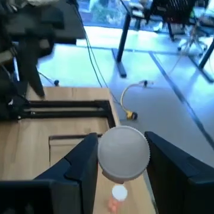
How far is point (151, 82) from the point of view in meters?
2.54

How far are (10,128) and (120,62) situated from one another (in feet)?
7.48

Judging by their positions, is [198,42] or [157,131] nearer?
[157,131]

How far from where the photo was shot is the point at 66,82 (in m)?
2.23

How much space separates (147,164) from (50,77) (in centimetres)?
229.8

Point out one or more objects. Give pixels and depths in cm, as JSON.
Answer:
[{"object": "white-capped pink bottle", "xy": [119, 193], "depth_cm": 32.0}]

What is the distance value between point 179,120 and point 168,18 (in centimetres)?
110.5

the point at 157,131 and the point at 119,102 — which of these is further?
the point at 119,102

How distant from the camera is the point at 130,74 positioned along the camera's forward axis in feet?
8.53

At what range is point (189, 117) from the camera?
7.124 ft

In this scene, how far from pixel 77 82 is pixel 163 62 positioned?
58.61 inches

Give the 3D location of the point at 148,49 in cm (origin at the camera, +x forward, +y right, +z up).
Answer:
(329.0, 71.3, 98.7)

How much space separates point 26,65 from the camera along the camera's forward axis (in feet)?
0.86

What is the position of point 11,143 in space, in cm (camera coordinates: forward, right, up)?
(58.1, -29.1, -11.2)

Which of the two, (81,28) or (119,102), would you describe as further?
(119,102)

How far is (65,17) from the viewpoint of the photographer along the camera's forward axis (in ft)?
3.40

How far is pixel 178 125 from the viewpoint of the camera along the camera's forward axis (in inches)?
79.94

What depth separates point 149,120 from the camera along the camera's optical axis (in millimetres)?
2009
